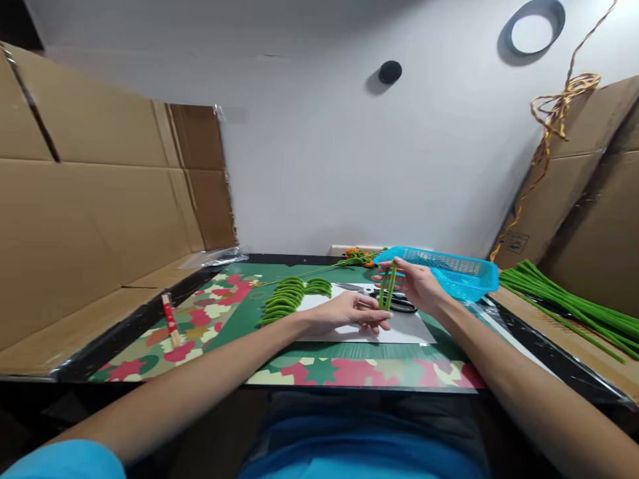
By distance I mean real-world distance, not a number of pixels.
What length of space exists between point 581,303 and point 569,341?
14.5 centimetres

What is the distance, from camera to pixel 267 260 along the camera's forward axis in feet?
2.296

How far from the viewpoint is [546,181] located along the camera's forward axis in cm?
49.4

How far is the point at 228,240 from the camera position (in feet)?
2.470

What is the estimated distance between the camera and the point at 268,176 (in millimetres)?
651

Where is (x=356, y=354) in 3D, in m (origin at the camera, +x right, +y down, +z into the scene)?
(0.058, 0.235, 0.326)

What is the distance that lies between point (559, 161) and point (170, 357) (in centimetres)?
91.9

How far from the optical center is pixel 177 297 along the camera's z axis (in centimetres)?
48.9

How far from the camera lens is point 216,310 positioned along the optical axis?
441mm

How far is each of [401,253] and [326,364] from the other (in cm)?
49.0

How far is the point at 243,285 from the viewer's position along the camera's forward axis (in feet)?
1.766

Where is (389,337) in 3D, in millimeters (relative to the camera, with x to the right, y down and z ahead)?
(121, 222, 356)

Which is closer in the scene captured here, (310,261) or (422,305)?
(422,305)

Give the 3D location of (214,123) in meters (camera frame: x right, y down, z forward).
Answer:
(-0.275, -0.406, 0.582)

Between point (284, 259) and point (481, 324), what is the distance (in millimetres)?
543

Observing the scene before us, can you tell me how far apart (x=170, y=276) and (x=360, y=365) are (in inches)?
20.78

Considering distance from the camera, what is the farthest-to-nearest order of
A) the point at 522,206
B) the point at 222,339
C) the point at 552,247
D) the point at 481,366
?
1. the point at 522,206
2. the point at 552,247
3. the point at 222,339
4. the point at 481,366

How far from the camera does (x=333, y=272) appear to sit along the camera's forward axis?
60.8 centimetres

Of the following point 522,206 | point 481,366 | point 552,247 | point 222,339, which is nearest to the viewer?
point 481,366

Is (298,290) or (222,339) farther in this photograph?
(298,290)

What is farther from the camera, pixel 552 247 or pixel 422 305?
pixel 552 247

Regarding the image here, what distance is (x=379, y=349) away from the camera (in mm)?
335

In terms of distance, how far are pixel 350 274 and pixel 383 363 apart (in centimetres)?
31.2
